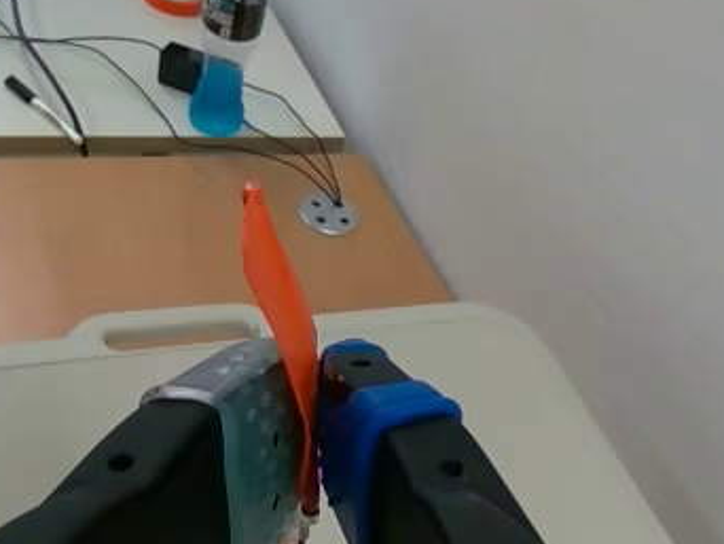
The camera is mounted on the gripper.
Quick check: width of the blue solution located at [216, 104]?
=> About 6.1 cm
